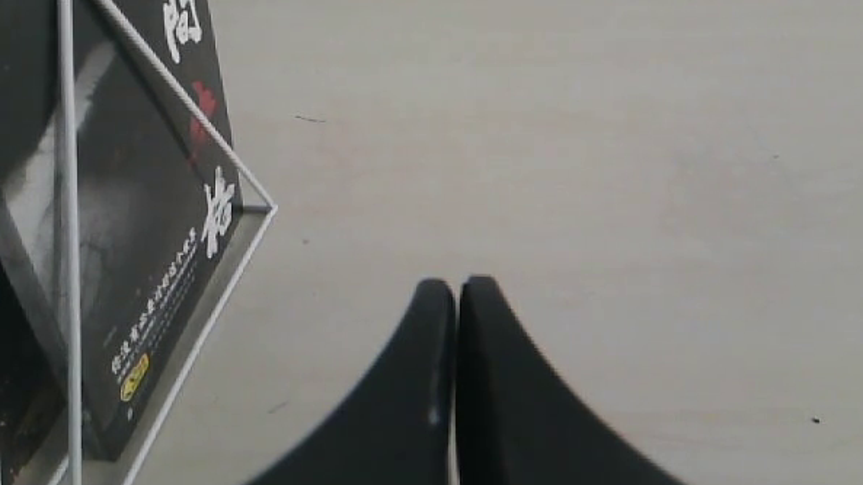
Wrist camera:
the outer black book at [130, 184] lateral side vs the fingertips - left
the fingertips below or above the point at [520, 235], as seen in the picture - below
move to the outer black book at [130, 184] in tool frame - left: 4.9 inches, down: 1.6 inches, forward: 6.1 inches
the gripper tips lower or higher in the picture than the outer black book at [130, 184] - lower
